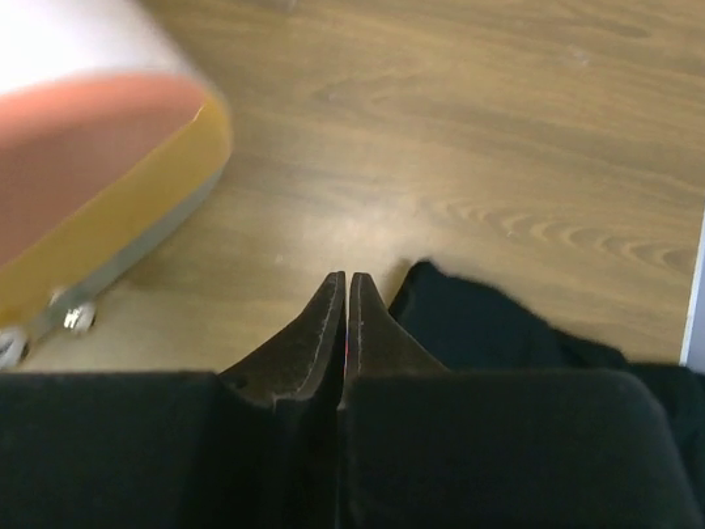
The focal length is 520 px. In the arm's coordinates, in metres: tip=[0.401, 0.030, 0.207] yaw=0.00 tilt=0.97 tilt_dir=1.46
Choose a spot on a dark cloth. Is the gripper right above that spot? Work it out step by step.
Dark cloth: at (472, 326)
Spot straight below the gripper: (312, 273)
Error right in the image ≈ 0.097 m
Error up in the image ≈ -0.034 m
Image right, in the arm's axes = (cos(yaw), sin(yaw)) = (cos(0.00), sin(0.00)) = (1.000, 0.000)
Image up, in the arm's axes = (-sin(yaw), cos(yaw)) = (0.000, 1.000)
Move = error right * image right + error up * image up = 0.097 * (1.000, 0.000) + (-0.034) * (0.000, 1.000) = (0.097, -0.034) m
New position = tip + move = (0.401, 0.030) + (0.097, -0.034) = (0.498, -0.004) m
Distance to move = sqrt(0.097^2 + (-0.034)^2) = 0.103 m
Lined up (within 0.02 m)? 0.103 >= 0.02, so no
